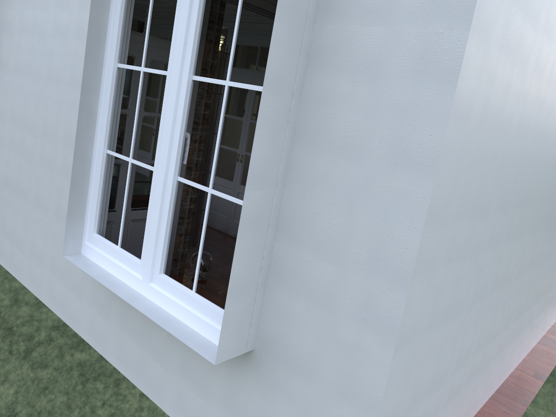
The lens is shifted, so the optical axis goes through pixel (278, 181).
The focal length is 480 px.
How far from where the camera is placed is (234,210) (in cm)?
655

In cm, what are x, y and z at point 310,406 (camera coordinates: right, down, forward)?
(15, 102, 218)

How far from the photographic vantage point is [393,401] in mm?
2055

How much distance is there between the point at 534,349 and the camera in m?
4.71

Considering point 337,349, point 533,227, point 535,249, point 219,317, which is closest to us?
point 337,349

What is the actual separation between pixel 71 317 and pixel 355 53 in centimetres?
291

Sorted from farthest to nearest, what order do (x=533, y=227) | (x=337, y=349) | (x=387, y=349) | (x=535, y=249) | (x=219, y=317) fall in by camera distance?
(x=535, y=249), (x=533, y=227), (x=219, y=317), (x=337, y=349), (x=387, y=349)

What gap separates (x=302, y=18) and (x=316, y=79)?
27cm

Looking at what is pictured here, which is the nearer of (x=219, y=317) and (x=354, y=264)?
(x=354, y=264)

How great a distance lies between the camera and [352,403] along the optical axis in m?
2.04

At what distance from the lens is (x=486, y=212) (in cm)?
241

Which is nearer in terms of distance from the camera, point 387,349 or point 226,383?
point 387,349

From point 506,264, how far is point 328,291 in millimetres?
1524

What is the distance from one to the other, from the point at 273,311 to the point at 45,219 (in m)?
2.42

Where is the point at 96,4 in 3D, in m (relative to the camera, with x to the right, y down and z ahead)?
(-1.10, -1.07, 2.91)

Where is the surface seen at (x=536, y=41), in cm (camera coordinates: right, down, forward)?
(126, -68, 234)

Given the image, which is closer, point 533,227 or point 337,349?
point 337,349

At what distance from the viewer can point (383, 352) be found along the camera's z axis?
1.94 meters

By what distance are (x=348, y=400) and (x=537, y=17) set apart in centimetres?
195

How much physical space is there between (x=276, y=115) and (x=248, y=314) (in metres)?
0.95

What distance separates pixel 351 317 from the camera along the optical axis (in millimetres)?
2038

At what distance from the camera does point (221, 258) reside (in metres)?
5.65

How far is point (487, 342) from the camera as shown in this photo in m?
3.15
